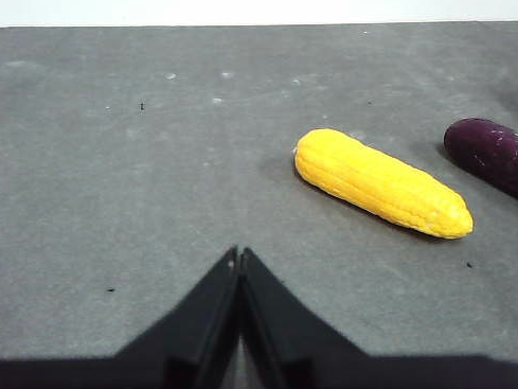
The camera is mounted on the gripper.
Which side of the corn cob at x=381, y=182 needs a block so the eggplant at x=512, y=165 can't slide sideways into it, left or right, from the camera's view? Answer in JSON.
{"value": "right"}

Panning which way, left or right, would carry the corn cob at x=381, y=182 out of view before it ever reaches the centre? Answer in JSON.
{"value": "left"}

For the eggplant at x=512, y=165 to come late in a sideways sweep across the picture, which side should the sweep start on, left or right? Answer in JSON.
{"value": "left"}

